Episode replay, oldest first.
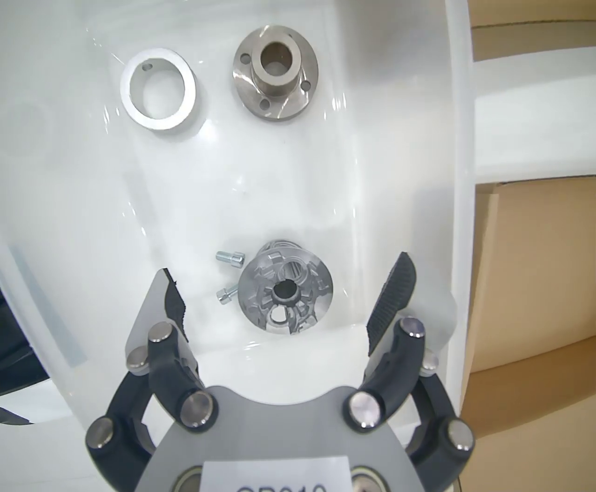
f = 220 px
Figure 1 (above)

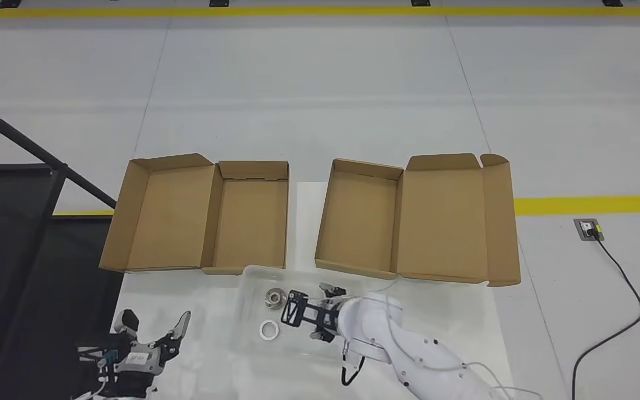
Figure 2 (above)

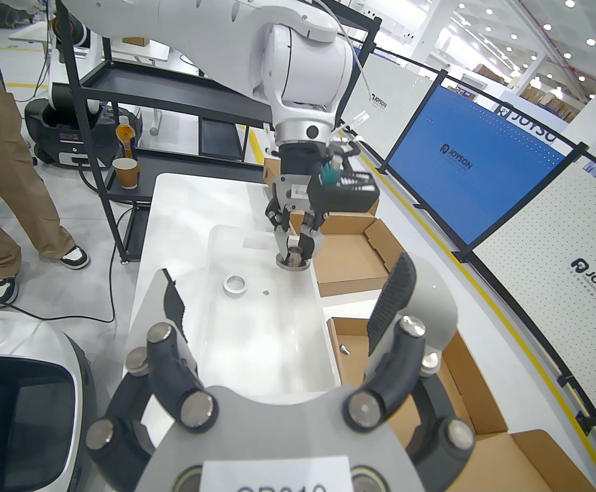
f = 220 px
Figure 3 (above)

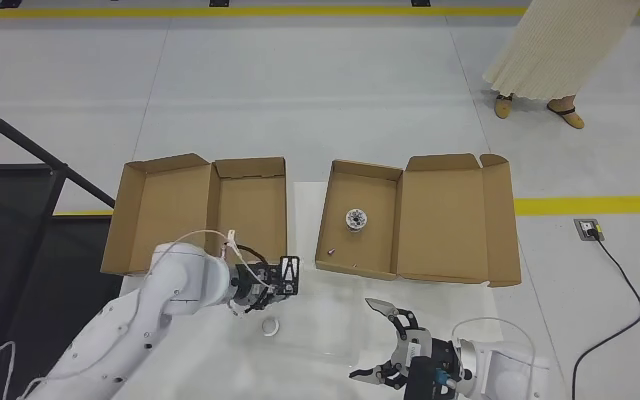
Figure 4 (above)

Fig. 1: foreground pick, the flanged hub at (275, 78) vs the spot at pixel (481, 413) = The flanged hub at (275, 78).
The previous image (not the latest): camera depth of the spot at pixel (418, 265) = 3.4 in.
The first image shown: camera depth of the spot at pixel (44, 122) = 6.2 in.
